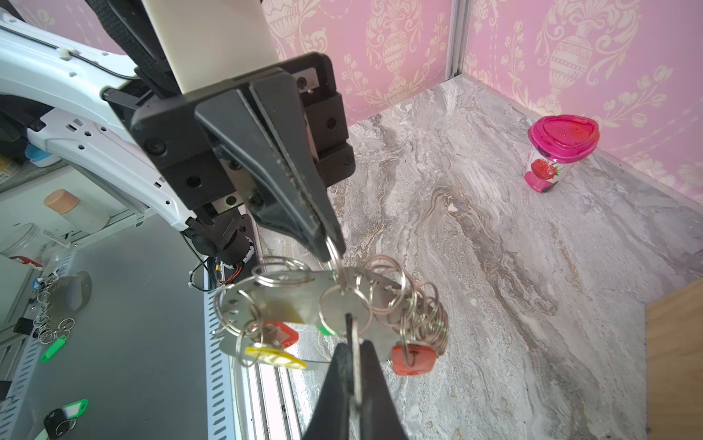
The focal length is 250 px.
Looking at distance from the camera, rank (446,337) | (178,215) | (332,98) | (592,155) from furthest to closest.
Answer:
(592,155) → (178,215) → (332,98) → (446,337)

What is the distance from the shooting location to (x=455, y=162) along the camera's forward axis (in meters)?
0.564

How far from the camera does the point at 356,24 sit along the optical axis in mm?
624

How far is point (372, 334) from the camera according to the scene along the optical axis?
0.357ft

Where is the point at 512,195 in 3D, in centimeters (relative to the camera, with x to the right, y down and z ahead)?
(31.4, -3.3, 48.8)

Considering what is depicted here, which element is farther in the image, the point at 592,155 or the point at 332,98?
the point at 592,155

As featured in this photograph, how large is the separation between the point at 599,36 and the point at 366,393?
0.694m

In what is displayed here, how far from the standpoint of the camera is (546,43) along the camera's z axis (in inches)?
21.45

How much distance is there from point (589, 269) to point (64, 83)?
68.6 cm

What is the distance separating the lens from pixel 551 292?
37.8cm

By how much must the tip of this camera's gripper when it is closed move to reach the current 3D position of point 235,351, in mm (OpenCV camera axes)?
(-53, 8, 18)

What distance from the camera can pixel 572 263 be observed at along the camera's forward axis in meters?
0.396

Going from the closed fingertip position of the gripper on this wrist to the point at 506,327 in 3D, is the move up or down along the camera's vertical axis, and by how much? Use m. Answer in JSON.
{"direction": "down", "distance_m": 0.106}

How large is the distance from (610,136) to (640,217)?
0.181 meters

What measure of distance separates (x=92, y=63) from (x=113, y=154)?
5.39 inches

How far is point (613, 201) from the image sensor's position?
0.441m

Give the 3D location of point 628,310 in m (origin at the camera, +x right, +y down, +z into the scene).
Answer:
(0.386, 0.127, 0.347)

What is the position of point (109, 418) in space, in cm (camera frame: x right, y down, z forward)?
(-39.0, 30.6, 39.4)

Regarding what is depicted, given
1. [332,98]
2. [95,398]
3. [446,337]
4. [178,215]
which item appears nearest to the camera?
[446,337]

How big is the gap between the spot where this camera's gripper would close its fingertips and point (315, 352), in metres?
0.343

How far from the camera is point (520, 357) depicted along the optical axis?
34.0 cm

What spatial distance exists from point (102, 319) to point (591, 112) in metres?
1.086

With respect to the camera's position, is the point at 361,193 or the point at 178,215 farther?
the point at 361,193

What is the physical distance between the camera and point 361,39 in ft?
2.135

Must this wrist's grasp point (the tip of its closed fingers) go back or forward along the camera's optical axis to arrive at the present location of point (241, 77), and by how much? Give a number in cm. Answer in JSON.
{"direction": "forward", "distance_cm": 2.6}

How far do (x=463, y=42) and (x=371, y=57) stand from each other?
0.297 m
